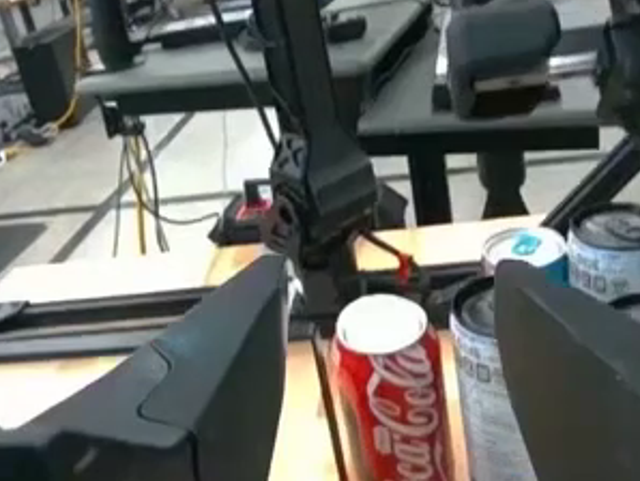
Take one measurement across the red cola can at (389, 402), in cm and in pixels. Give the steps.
Actual size: about 5.5 cm
Opposite edges: (347, 409), (442, 394)
Apparent size = sqrt((442 - 347)^2 + (409 - 394)^2) = 96 px
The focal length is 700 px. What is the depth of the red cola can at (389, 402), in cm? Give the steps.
Distance = focal length * actual size / apparent size = 700 * 5.5 / 96 = 40.1 cm
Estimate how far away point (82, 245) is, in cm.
279.5
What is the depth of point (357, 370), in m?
0.390
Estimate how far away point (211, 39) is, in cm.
113.6
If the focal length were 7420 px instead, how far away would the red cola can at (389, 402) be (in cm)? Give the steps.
Distance = focal length * actual size / apparent size = 7420 * 5.5 / 96 = 425.1 cm
